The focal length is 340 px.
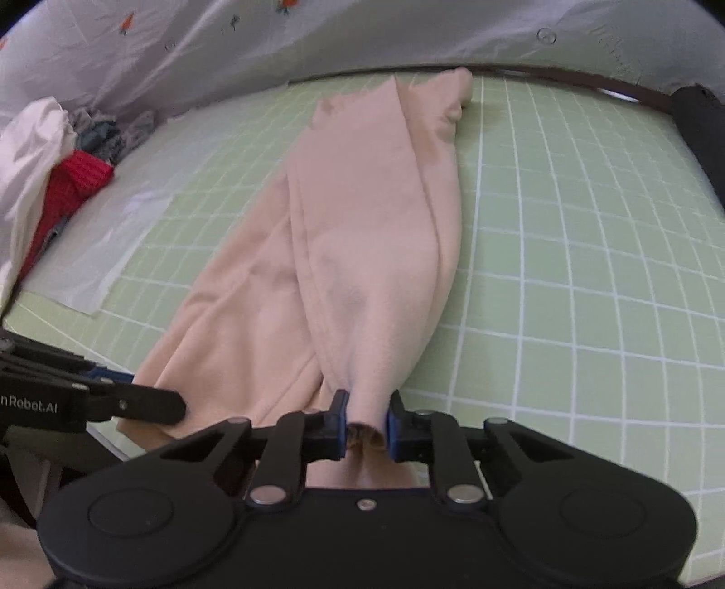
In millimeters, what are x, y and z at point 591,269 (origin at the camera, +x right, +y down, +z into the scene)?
(176, -34, 226)

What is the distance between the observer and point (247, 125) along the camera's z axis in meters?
0.469

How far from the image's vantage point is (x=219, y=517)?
4.6 centimetres

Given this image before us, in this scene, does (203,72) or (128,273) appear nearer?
(128,273)

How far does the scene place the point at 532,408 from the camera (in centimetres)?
18.3

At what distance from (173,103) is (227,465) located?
88.0 centimetres

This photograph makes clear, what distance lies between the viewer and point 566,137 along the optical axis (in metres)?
0.327

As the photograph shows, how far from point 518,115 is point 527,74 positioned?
0.199m

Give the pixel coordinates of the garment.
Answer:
(362, 236)

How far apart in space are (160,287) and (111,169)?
44.0cm

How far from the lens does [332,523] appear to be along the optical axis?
0.163 ft

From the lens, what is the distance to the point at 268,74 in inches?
21.01

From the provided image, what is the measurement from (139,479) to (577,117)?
55.8cm

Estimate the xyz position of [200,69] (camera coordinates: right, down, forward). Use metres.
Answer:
(-0.368, -0.525, 0.512)

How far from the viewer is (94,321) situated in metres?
0.294

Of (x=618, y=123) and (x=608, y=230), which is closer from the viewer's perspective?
(x=608, y=230)

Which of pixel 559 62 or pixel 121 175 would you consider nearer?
pixel 559 62

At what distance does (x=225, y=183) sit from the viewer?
375mm
